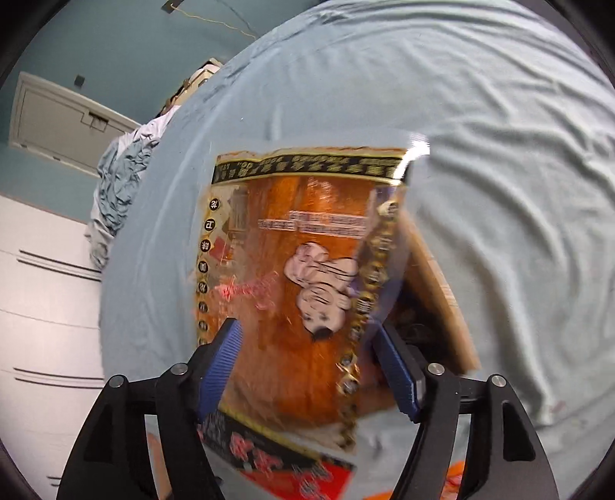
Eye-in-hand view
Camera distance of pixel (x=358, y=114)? That's 180 millimetres.
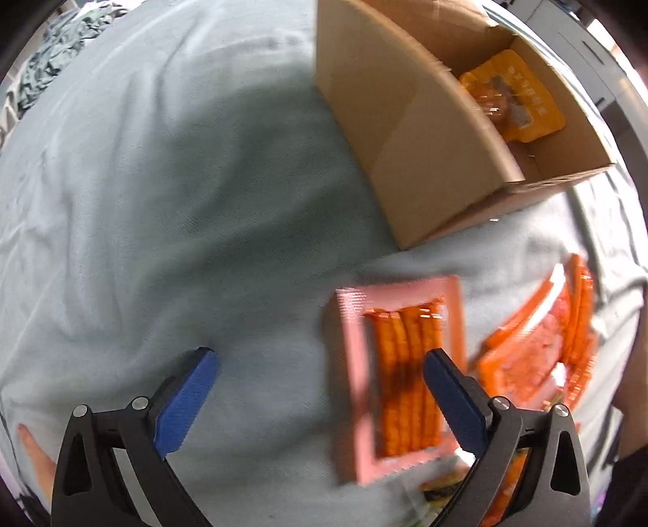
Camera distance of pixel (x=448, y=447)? That's 116 millimetres.
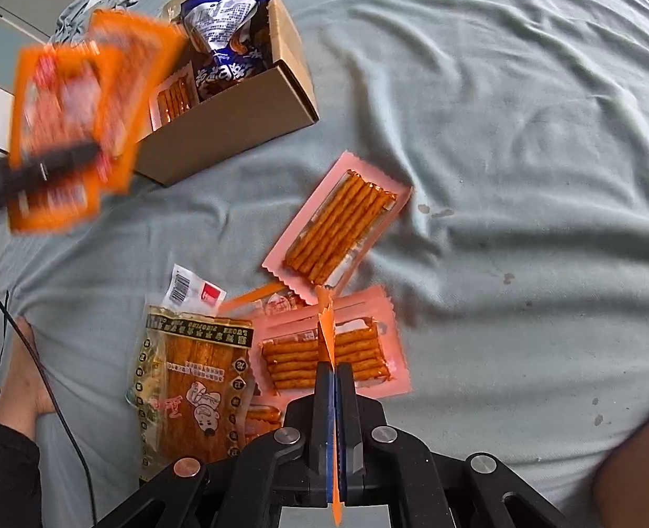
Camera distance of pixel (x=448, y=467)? That's 63 millimetres.
